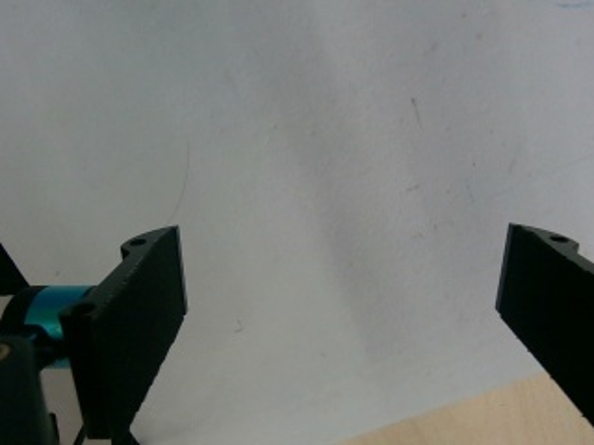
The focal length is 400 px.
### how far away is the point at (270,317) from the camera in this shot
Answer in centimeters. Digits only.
23.6

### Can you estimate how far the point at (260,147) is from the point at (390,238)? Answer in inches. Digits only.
3.4

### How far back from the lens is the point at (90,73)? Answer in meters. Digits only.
0.199

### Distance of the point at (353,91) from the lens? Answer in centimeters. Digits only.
20.1

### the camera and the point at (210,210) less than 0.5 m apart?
Yes

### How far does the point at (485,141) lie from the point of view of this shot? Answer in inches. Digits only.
8.2

